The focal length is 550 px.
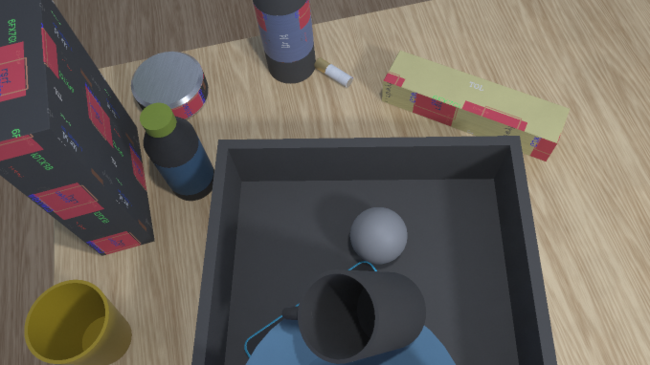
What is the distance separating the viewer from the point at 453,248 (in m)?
0.56

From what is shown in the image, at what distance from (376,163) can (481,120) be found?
5.09 inches

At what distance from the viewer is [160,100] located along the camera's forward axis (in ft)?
2.07

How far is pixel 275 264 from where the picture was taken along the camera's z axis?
56.8 cm

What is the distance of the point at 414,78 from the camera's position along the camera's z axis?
24.35 inches

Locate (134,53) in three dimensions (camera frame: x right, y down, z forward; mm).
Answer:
(-631, -430, 1836)

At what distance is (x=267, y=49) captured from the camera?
2.077ft

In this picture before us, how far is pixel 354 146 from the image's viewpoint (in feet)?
1.78

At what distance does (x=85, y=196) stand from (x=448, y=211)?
35.5 centimetres

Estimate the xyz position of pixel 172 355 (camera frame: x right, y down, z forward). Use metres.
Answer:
(-0.148, 0.169, 0.535)

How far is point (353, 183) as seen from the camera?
0.60 metres

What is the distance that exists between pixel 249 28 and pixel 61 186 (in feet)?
4.92

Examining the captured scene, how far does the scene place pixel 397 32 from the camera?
703 mm

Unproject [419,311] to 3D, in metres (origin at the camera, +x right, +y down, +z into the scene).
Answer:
(0.080, 0.109, 0.462)

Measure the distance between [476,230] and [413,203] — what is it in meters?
0.07

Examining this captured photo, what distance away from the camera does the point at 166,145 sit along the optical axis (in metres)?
0.52
